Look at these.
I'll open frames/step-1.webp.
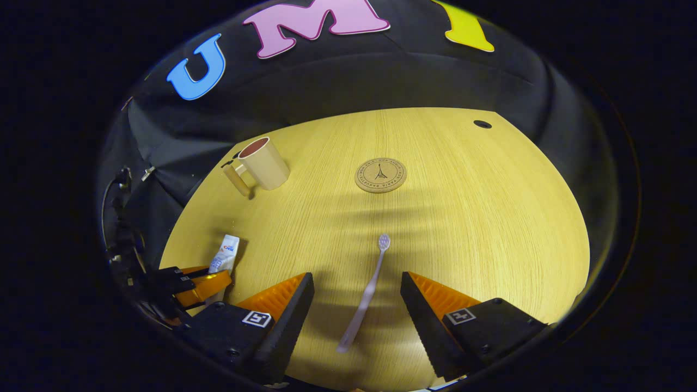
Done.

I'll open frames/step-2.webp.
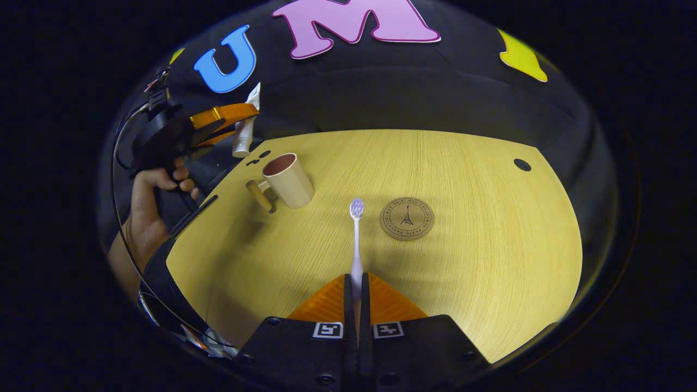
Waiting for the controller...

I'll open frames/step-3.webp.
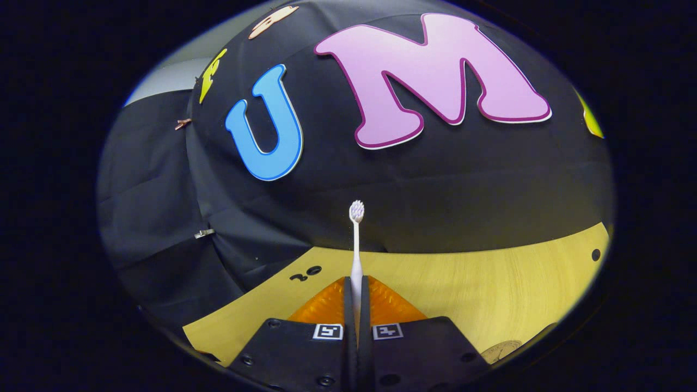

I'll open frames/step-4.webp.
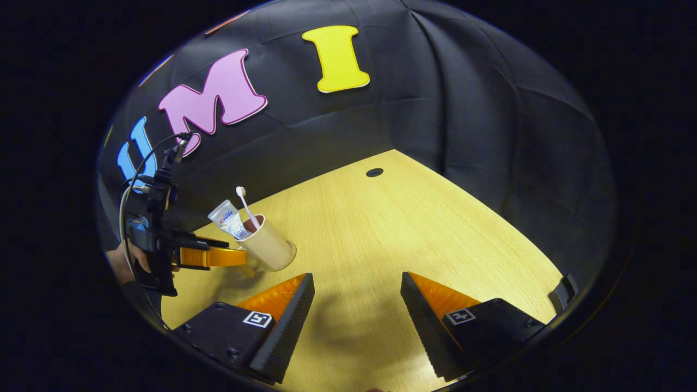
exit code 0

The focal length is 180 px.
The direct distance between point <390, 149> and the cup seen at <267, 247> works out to fifty-four centimetres.
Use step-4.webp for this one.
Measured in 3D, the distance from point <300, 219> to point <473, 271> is thirty-eight centimetres.
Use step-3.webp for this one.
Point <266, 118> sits thirty-five centimetres from the camera.
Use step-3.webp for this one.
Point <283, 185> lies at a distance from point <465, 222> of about forty-seven centimetres.
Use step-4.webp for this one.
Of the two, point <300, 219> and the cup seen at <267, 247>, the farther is point <300, 219>.
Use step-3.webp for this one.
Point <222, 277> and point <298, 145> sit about eighty-eight centimetres from each other.
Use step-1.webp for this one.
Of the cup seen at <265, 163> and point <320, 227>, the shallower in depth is point <320, 227>.
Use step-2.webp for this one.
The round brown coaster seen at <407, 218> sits twenty-seven centimetres from the camera.
